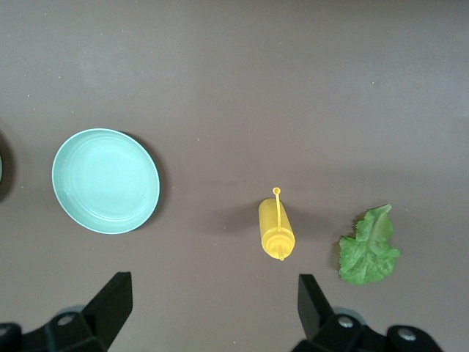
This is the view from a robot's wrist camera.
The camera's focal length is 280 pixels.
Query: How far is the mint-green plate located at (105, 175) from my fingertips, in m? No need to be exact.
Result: 0.44 m.
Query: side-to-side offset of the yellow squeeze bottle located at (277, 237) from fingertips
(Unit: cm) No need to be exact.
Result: Right: 7 cm.
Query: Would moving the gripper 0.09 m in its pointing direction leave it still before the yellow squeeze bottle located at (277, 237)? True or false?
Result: True.
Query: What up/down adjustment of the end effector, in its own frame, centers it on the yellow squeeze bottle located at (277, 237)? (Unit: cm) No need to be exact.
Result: Down: 5 cm.
